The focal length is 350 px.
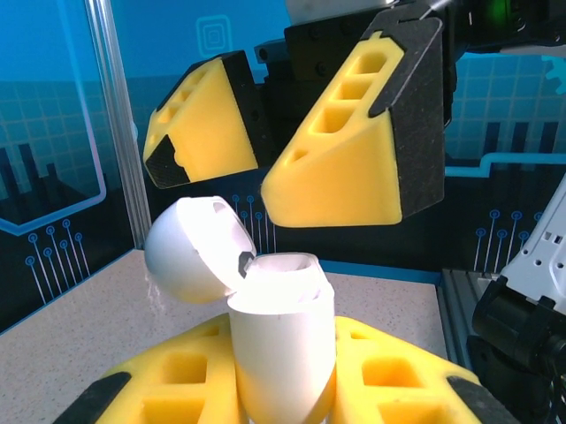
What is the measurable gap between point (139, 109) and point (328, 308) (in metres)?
0.851

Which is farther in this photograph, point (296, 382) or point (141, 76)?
point (141, 76)

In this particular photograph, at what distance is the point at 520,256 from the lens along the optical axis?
1.205 ft

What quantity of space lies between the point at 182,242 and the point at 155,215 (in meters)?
0.887

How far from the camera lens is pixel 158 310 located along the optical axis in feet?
2.032

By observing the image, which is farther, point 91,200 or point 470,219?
point 91,200

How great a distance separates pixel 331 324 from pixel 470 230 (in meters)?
0.700

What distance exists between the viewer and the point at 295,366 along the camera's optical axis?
60mm

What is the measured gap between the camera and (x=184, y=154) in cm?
14.8

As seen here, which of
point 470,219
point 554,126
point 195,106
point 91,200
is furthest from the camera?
point 91,200

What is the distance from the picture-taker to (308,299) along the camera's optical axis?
0.063 m

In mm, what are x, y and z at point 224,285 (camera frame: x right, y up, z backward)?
(-11, -15, -67)

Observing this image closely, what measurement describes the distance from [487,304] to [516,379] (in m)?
0.089

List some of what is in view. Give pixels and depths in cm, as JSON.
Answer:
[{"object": "lid", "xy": [190, 252], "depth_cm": 6.4}, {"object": "white charging case", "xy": [281, 340], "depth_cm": 5.9}]

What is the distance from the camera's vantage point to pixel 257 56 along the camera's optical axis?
184 millimetres

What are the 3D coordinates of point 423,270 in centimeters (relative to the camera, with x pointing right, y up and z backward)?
(29.6, -12.5, -72.4)

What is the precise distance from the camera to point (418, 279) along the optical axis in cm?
69.5

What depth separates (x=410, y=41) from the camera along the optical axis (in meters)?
0.097
